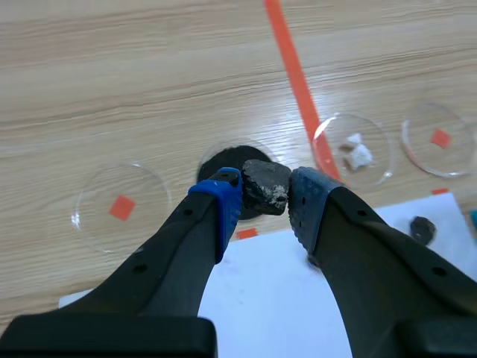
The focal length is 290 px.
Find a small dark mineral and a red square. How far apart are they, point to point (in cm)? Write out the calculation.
Small dark mineral: at (265, 179), depth ≈ 13.9 cm
Red square: at (121, 209), depth ≈ 29.0 cm
Offset across the image ≈ 13.3 cm
Depth offset = 29.0 - 13.9 = 15.1 cm
Total distance = √(offset across the image² + depth offset²) = √(13.3² + 15.1²) = 20.1 cm
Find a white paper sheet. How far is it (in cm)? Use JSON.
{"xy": [270, 306], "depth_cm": 26.9}
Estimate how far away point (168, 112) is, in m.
0.329
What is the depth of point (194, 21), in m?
0.376
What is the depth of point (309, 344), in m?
0.260
